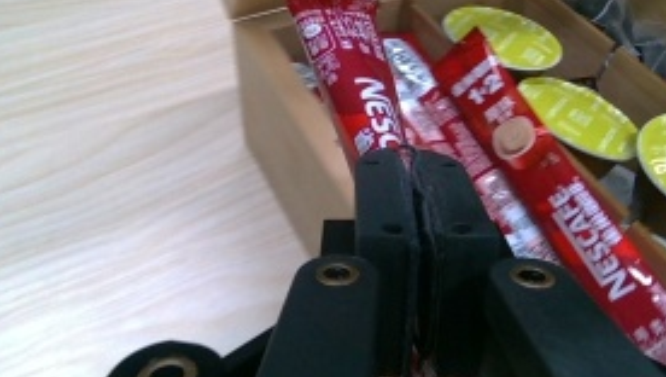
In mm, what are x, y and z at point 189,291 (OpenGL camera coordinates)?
(-60, -43, -226)

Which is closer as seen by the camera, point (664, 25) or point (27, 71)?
point (664, 25)

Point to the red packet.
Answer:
[353,97]

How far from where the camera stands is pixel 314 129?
0.605 ft

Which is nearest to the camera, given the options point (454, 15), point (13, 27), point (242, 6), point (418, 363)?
point (418, 363)

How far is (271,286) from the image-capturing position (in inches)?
8.99

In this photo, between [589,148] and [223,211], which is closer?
[589,148]

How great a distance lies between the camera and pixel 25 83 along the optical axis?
29.8 cm

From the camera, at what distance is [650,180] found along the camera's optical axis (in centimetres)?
17.6

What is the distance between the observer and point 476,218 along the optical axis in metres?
0.077

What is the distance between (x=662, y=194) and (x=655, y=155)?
0.016m

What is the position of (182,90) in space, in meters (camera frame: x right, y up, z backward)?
(-0.085, 0.055, -0.299)

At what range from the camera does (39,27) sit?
0.328 m

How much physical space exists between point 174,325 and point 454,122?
13.8 centimetres

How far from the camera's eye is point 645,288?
0.159 m

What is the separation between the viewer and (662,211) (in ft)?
0.579

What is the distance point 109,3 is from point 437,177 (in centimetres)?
32.9

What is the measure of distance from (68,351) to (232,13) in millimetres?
147
